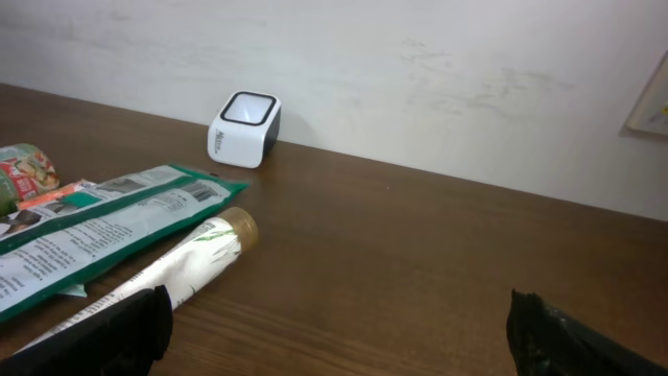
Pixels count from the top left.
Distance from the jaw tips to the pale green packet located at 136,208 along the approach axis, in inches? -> 8.2 inches
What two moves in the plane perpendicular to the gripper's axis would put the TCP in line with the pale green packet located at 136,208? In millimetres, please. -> Left: 186 millimetres; down: 79 millimetres
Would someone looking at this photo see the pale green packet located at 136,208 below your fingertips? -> No
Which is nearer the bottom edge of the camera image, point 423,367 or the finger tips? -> Point 423,367
